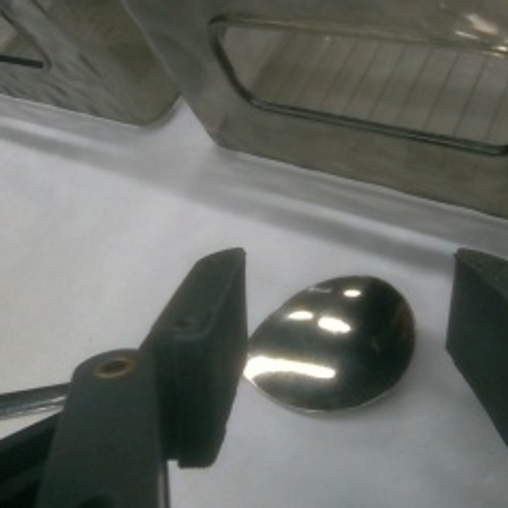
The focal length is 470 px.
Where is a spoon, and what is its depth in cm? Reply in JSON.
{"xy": [331, 346], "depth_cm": 12.0}
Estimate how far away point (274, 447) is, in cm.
12.7
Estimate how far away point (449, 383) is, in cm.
12.3
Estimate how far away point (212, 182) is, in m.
0.179
